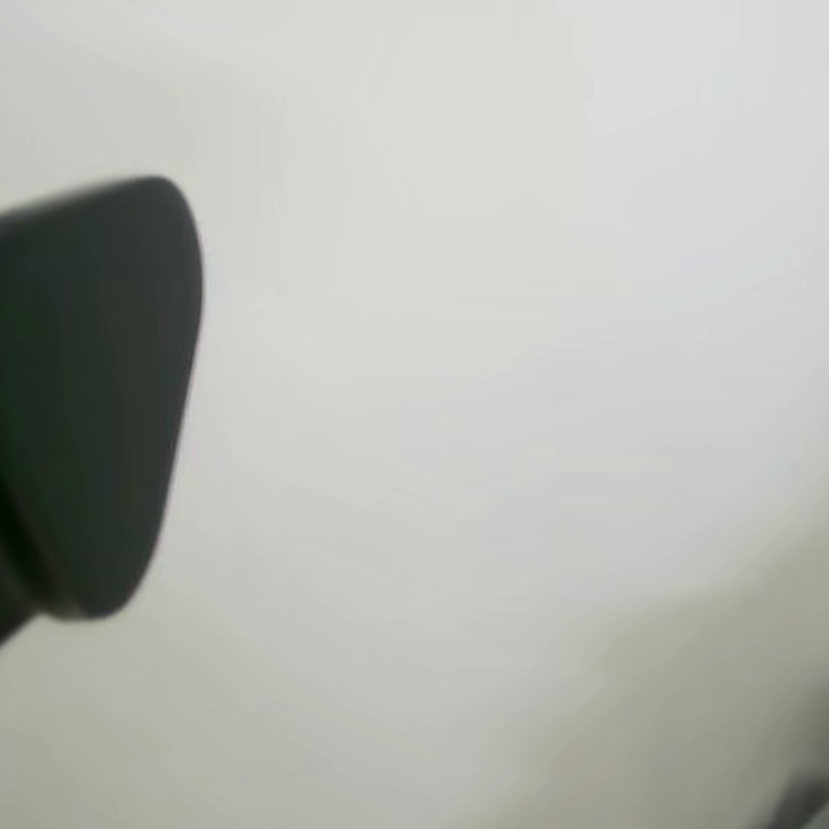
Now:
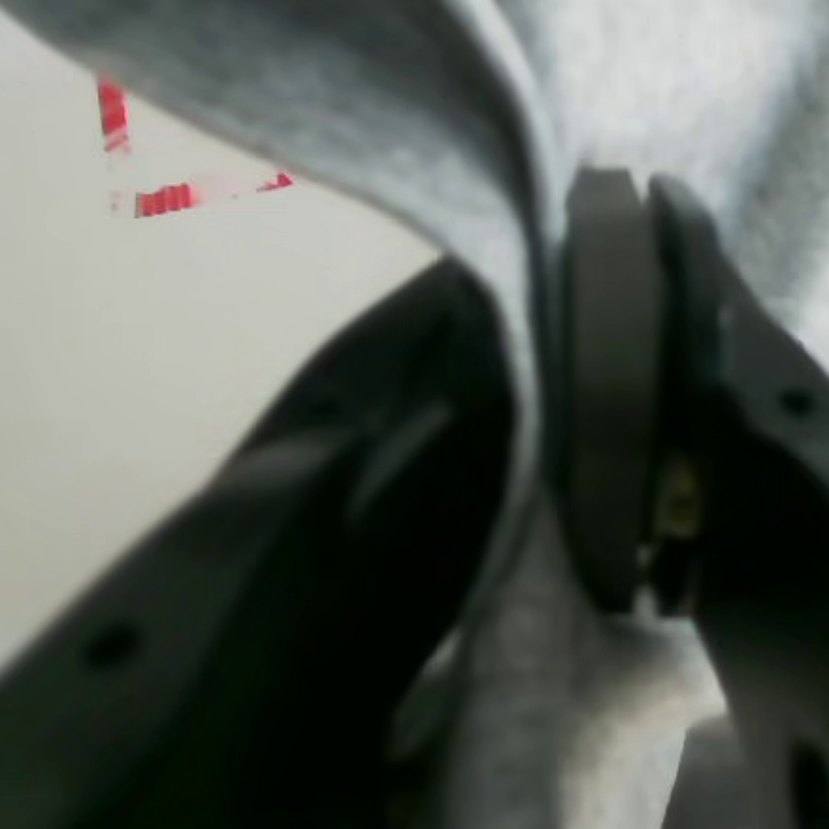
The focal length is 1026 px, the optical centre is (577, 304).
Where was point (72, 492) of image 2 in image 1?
[1, 71]
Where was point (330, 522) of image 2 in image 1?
on the gripper
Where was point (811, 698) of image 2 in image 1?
on the gripper
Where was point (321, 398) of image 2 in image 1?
on the gripper
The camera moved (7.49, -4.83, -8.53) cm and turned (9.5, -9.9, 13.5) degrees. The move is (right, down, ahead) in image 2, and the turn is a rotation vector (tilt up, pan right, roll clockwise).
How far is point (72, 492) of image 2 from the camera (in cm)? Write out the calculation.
Match in image 1: (1, 71)
Lens distortion: small
Without the rotation = (1, 71) rotated by (-9.5, 9.9, -13.5) degrees = (205, 362)
Shift in x = 205 - 72 = 133 px
Pixels from centre = 205 - 577 = -372 px
Depth = (focal length * move right - pixels from centre * move ahead) / shift = (1026 * 7.49 - (-372) * (-8.53)) / 133 = (7684.74 - 3173.16) / 133 = 4511.58 / 133 = 33.9 cm
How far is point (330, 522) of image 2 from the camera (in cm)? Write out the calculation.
Match in image 1: it moves with the camera, so can't triangulate
Depth by eye: about 7.5 cm
